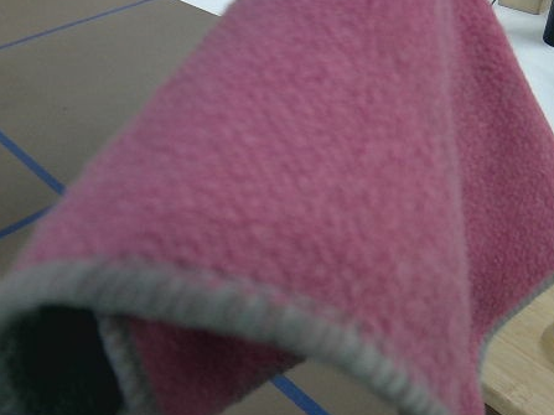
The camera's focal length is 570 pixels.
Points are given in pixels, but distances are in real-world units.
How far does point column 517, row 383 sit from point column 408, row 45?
approx 34.1 cm
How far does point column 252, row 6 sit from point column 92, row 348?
approx 7.3 cm
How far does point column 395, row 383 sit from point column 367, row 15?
approx 6.2 cm
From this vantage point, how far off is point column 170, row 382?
Depth: 10.0 cm.
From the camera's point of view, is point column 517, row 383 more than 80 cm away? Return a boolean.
false
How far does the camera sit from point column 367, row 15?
About 10.0 cm.
